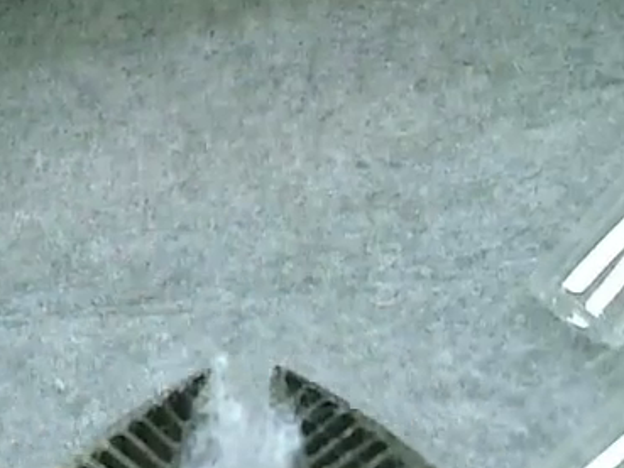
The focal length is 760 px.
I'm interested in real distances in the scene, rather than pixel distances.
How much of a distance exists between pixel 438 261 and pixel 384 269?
0.023 metres

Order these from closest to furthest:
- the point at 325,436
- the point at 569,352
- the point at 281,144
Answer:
the point at 325,436
the point at 569,352
the point at 281,144

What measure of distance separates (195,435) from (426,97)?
260mm

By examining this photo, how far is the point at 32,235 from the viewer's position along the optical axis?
35.9 centimetres

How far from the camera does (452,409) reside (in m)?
0.314

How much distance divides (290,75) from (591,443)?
0.203m

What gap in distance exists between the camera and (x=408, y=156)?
343 mm

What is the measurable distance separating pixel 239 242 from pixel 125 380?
0.081 meters

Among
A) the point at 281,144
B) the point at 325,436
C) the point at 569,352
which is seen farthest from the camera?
the point at 281,144

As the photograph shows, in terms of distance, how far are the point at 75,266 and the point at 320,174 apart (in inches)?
4.83

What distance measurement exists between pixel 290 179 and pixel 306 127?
0.026 metres

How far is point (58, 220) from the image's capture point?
1.179 ft

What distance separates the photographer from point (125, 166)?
36.1 cm

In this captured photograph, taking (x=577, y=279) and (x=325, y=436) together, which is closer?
(x=325, y=436)

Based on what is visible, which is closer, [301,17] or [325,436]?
[325,436]

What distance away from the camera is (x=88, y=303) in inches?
13.65

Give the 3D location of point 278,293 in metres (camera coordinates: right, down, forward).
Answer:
(-0.015, 0.026, 0.336)

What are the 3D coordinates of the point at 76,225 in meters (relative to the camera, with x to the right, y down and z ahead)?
(-0.112, -0.004, 0.357)

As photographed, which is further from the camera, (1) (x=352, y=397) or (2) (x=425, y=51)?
(2) (x=425, y=51)

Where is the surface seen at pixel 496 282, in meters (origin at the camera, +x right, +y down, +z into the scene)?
(0.076, 0.021, 0.324)

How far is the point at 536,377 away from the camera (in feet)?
1.027

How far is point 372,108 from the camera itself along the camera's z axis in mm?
351

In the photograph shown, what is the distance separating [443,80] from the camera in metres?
0.350
